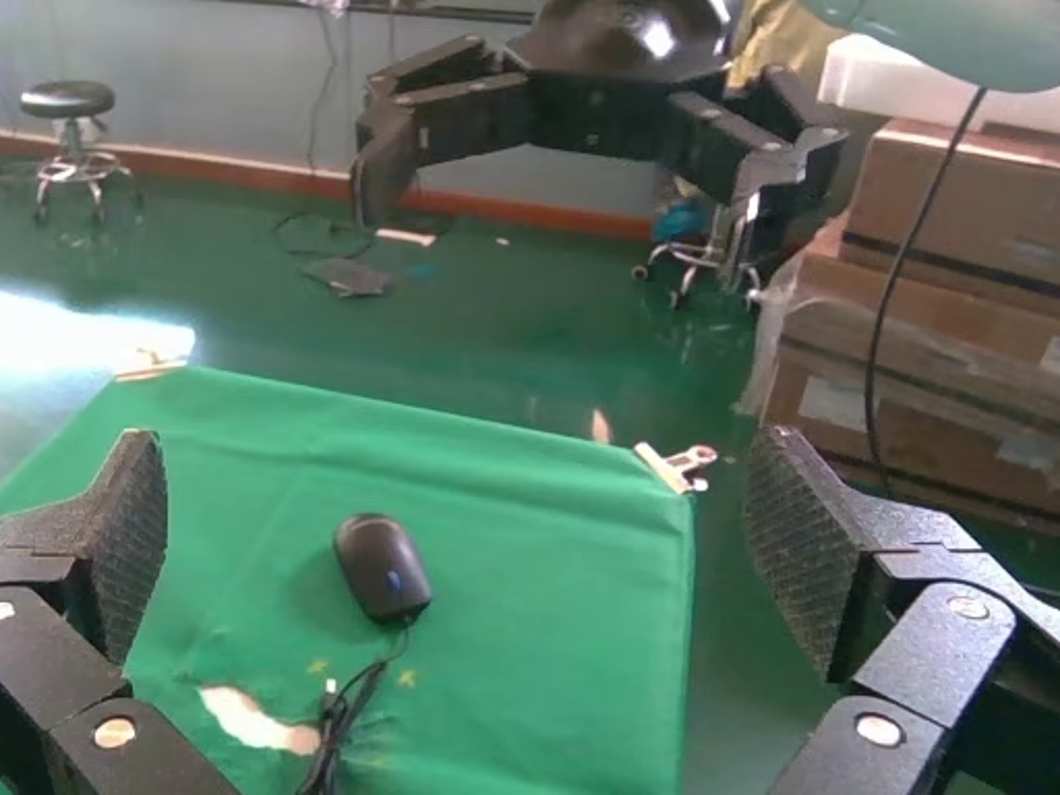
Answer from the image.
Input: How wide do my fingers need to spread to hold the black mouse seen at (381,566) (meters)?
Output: Approximately 0.058 meters.
